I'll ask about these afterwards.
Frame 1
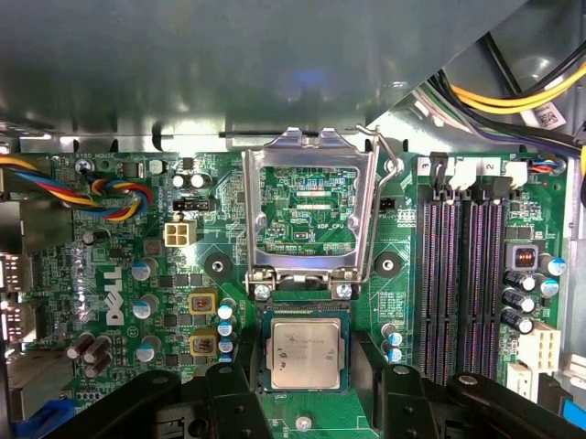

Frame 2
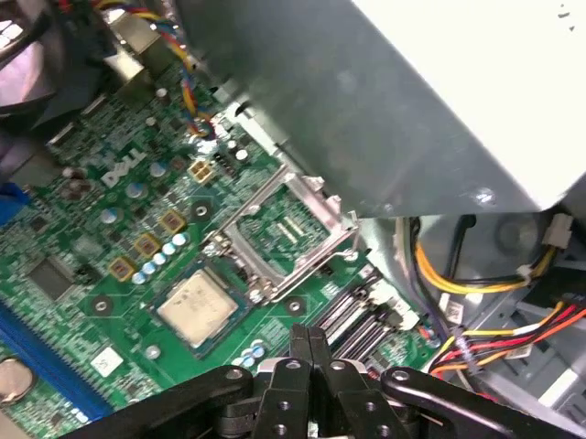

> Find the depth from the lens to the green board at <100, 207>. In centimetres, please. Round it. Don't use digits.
twenty centimetres
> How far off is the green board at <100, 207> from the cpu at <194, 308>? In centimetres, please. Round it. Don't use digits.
eight centimetres
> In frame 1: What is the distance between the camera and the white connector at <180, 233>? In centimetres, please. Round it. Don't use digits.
fifteen centimetres
